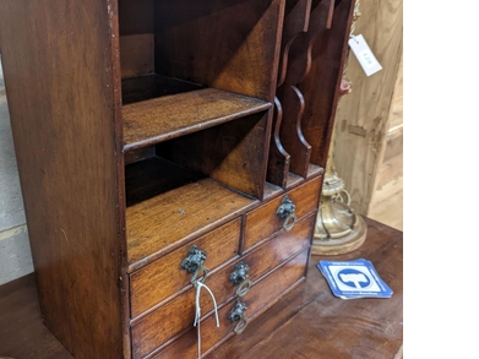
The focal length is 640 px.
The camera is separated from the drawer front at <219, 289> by 82.2 cm.
